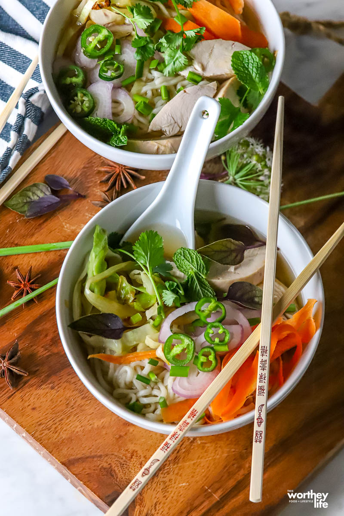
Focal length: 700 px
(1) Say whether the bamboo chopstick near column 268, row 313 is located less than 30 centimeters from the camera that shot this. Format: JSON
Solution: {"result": false}
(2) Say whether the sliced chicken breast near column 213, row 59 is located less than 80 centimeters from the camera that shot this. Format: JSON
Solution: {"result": true}
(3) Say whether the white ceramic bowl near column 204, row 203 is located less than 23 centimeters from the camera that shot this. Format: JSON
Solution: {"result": false}
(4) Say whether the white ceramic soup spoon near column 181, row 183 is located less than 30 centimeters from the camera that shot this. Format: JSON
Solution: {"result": false}
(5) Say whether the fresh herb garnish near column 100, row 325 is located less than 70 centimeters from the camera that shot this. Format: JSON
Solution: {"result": true}
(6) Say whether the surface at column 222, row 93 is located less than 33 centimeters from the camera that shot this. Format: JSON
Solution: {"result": false}
